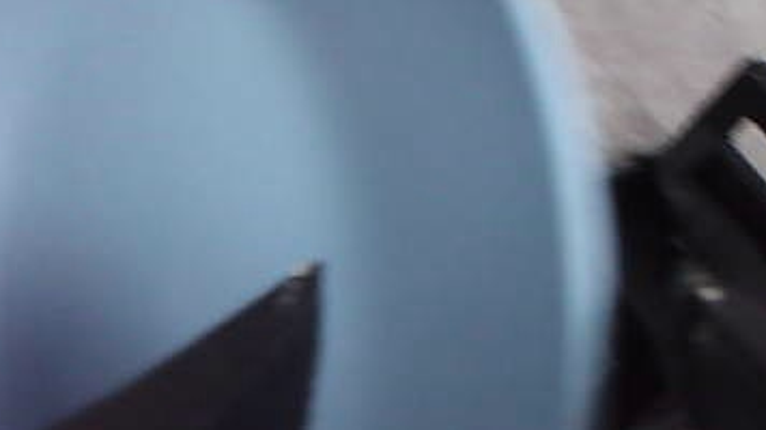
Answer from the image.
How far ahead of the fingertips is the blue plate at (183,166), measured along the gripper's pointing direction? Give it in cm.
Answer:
roughly 7.9 centimeters
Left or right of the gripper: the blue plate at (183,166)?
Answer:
left
